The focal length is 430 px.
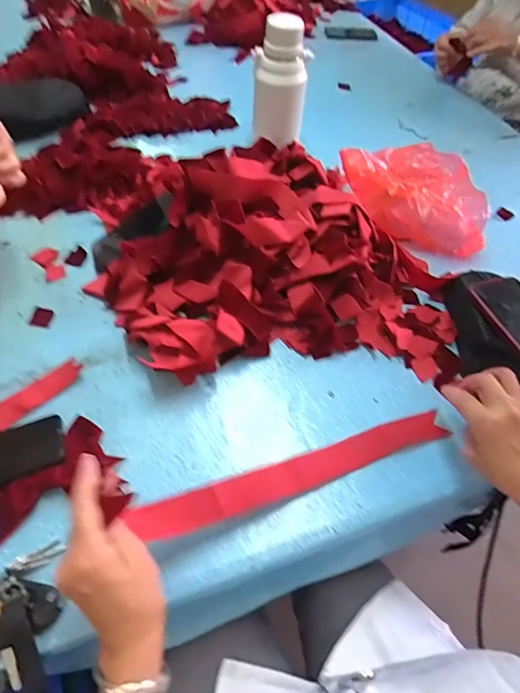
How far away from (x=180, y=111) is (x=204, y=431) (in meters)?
0.748

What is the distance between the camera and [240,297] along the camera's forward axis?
0.599m

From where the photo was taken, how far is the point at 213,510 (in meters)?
0.438

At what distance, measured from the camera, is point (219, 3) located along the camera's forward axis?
128.0 cm

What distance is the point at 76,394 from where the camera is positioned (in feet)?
1.813

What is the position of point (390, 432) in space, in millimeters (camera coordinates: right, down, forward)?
(169, 112, 554)

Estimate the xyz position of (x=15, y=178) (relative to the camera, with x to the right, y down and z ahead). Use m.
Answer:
(-0.342, -0.236, 0.599)

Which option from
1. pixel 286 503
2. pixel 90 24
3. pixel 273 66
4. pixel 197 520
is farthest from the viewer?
pixel 90 24

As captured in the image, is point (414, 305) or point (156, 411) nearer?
point (156, 411)

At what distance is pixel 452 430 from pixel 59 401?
505 millimetres

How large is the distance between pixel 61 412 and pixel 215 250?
1.006 ft

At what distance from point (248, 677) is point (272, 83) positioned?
0.933 m

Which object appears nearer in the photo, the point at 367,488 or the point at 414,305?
the point at 367,488

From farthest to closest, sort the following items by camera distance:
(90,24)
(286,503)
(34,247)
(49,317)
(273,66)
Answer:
(90,24) → (273,66) → (34,247) → (49,317) → (286,503)

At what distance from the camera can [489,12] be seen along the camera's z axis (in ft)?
4.057

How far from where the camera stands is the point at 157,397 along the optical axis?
564 millimetres

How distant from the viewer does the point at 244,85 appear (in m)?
1.191

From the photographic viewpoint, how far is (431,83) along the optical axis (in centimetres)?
116.4

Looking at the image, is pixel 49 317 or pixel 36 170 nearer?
pixel 49 317

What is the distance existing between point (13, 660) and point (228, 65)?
1401 mm

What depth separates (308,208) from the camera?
646 mm

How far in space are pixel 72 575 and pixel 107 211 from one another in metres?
0.623

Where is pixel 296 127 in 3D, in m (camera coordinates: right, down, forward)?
(0.074, -0.449, 0.876)
